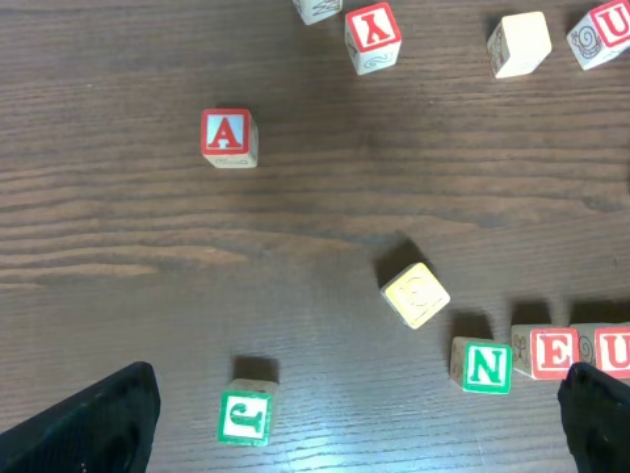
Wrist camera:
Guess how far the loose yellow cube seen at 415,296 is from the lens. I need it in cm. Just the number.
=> 26.1
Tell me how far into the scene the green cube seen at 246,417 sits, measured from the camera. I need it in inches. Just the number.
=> 9.8
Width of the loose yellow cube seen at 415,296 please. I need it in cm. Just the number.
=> 3.2
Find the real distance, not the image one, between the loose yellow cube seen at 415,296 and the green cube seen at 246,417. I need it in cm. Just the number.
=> 12.3
